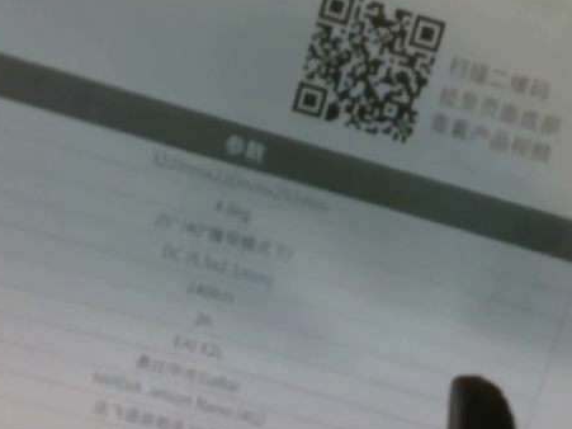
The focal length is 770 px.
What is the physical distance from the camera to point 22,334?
0.492ft

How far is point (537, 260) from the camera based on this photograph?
143 millimetres

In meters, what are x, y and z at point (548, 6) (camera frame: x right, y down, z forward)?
(0.047, -0.038, 0.139)

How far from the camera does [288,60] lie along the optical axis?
144 millimetres

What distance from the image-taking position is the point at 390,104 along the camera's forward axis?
0.142 meters

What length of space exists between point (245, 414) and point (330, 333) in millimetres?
23

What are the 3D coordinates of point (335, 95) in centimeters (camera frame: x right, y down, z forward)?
(0.9, -2.2, 14.3)

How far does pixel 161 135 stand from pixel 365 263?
4.5 centimetres

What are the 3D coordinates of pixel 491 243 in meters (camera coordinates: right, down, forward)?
(0.039, 0.005, 0.144)

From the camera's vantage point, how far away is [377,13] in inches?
5.57

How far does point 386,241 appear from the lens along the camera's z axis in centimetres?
14.5

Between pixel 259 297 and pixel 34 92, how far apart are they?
0.185 feet

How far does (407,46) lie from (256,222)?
0.043 metres

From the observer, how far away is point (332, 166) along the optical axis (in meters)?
0.143

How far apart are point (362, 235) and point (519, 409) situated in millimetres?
45

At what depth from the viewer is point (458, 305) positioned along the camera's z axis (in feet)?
0.477

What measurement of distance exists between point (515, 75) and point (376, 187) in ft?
0.107

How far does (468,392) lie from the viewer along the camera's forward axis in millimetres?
106
